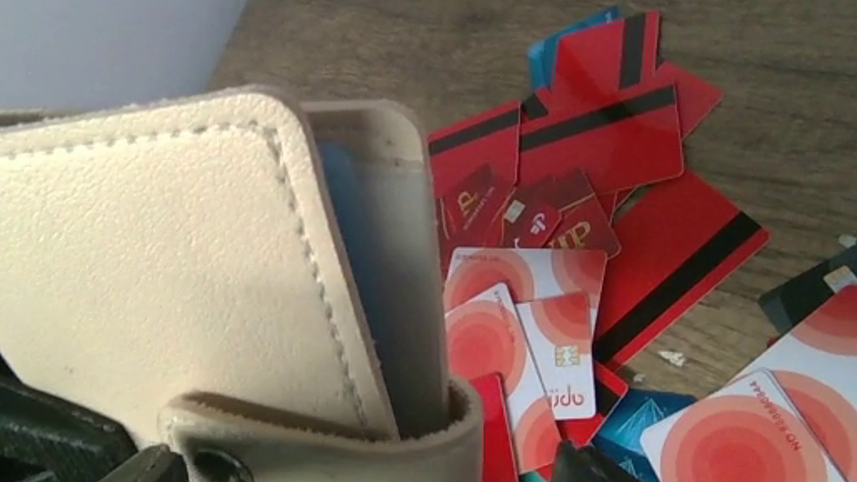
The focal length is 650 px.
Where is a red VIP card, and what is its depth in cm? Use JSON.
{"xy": [686, 235], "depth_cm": 27.8}
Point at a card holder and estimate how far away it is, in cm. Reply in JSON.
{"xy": [149, 261], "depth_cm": 8.6}
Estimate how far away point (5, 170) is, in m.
0.085
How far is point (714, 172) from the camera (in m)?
0.279
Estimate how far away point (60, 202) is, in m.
0.085
